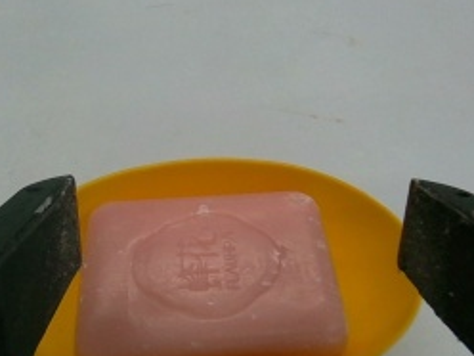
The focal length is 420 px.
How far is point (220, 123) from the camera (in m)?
0.225
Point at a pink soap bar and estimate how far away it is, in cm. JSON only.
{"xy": [211, 289], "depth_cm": 11.9}
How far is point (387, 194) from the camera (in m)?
0.200
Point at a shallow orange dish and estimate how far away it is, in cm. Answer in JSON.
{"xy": [364, 228], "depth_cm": 13.8}
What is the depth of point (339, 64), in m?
0.251
